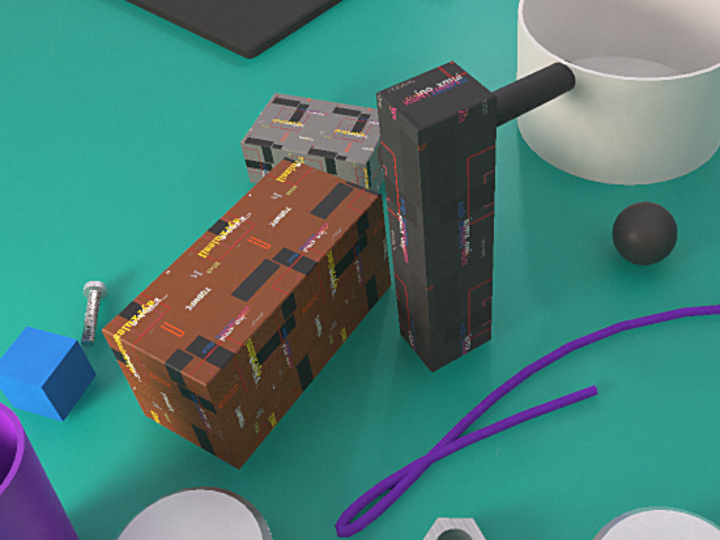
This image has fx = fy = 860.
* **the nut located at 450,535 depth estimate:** 45.1 centimeters
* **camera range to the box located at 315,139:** 63.6 centimeters
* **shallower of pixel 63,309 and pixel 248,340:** pixel 248,340
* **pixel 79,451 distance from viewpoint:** 52.3 centimeters
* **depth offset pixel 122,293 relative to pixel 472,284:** 11.0 centimeters
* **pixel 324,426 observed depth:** 51.6 centimeters
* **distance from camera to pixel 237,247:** 50.5 centimeters
